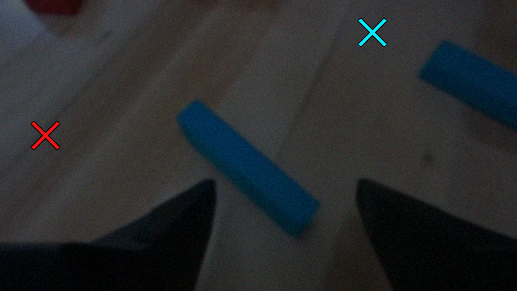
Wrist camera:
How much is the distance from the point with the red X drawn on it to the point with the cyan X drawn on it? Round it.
21 centimeters
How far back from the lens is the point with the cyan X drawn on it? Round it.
19 centimeters
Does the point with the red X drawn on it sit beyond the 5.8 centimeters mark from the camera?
yes
